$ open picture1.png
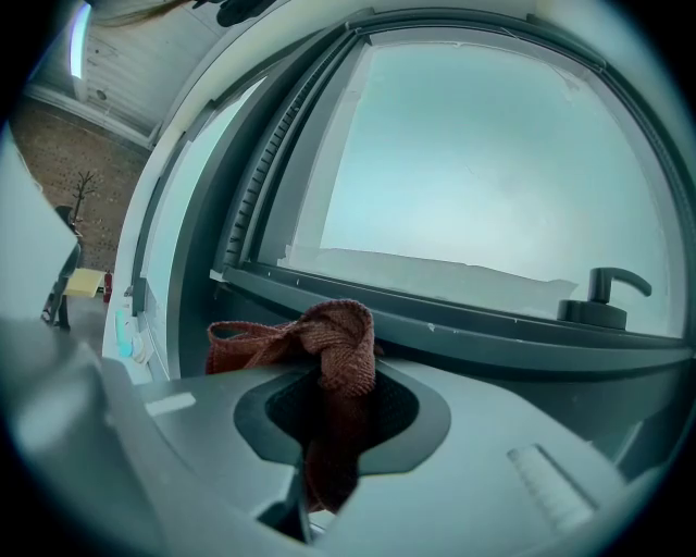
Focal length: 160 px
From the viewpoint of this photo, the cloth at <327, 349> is 2.3 inches away.
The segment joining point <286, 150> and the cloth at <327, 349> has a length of 9.7 inches.
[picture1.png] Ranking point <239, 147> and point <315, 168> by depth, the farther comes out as point <315, 168>.
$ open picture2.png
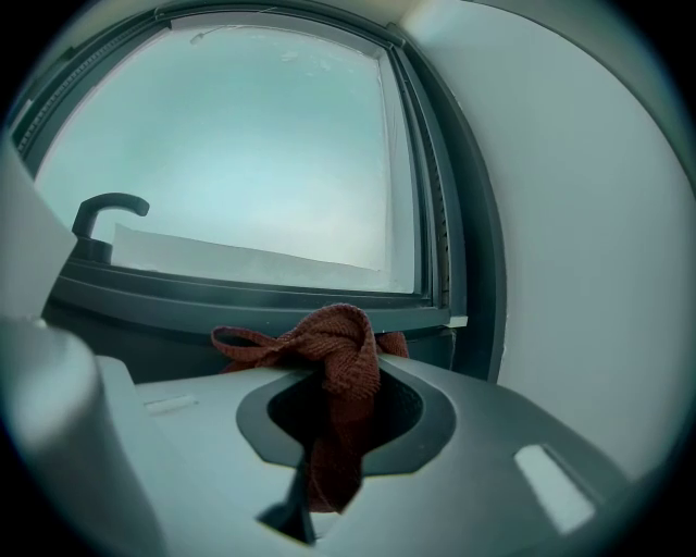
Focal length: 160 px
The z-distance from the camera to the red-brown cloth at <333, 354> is 2.4 inches.
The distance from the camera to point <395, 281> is 8.1 inches.
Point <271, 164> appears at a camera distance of 6.5 inches.
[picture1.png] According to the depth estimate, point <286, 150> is 7.4 inches from the camera.
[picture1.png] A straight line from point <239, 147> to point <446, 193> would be 10.4 inches long.
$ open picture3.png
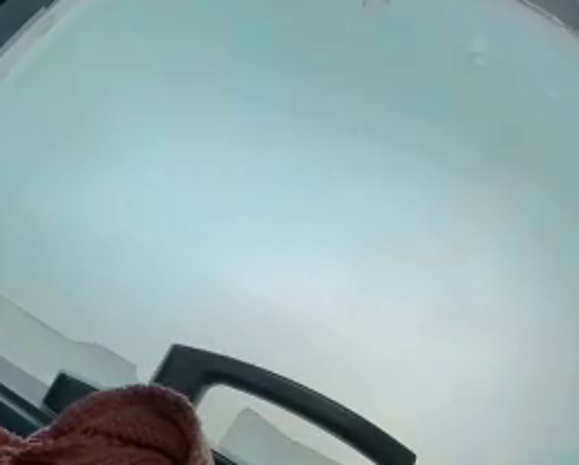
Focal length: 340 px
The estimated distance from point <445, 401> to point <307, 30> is 13.7 inches.
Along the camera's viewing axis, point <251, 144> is 10.4 inches out.
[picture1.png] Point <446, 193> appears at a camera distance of 6.3 inches.
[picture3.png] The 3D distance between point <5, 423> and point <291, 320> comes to 6.4 inches.
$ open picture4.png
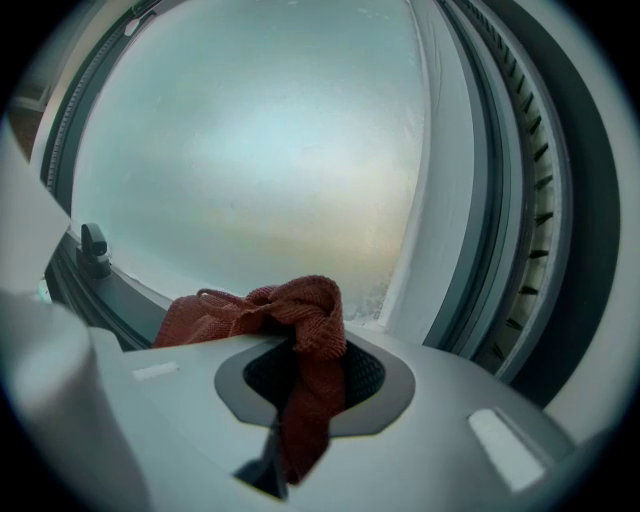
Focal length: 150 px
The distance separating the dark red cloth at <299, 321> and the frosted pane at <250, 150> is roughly 4.6 inches.
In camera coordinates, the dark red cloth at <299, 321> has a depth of 2.4 inches.
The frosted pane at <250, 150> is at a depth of 3.6 inches.
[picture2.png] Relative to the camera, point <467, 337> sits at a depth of 5.9 inches.
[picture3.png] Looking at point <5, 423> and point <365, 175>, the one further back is point <365, 175>.
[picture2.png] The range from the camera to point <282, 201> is 6.7 inches.
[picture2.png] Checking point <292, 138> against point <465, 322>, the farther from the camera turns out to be point <292, 138>.
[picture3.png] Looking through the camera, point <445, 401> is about 7.5 inches away.
